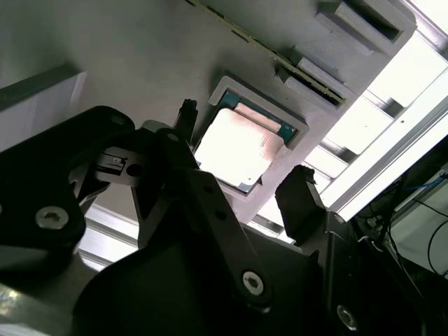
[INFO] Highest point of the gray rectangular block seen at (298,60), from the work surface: 3.0 centimetres
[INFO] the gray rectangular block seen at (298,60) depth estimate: 14.7 centimetres
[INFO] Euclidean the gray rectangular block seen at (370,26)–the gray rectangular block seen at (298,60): 3.6 centimetres
